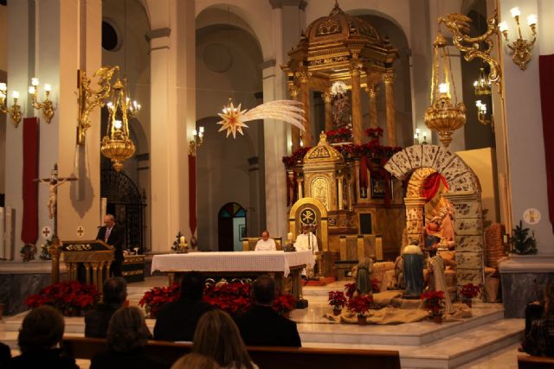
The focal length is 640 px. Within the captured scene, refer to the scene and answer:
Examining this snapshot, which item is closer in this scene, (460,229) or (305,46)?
(460,229)

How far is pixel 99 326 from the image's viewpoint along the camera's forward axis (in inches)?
202

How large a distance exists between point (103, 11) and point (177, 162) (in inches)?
271

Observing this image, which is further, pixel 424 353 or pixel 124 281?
pixel 424 353

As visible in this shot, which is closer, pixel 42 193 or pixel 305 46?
pixel 42 193

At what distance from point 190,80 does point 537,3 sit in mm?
8863

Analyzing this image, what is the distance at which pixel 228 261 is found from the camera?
10078 mm

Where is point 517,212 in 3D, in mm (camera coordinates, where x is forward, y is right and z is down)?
(9469, 3530, 407)

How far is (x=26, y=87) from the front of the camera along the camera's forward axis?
12.0m

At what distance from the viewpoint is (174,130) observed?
1560 centimetres

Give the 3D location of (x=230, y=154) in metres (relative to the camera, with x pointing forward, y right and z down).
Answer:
(24.22, -1.74, -1.14)

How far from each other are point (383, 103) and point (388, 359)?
19.0 meters

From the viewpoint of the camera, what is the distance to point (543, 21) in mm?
9562

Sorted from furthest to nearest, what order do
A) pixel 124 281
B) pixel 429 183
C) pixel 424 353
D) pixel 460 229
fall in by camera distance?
1. pixel 429 183
2. pixel 460 229
3. pixel 424 353
4. pixel 124 281

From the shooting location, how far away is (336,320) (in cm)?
894

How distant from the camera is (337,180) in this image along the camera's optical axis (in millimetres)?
15867

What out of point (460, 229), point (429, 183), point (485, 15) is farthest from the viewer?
point (485, 15)

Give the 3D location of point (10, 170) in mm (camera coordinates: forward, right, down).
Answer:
(11828, -4887, -254)

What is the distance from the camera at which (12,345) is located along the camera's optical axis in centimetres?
875

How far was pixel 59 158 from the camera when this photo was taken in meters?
11.6

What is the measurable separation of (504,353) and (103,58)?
1551 centimetres

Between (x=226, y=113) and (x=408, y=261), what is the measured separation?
4.46 meters

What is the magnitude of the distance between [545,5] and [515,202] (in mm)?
2977
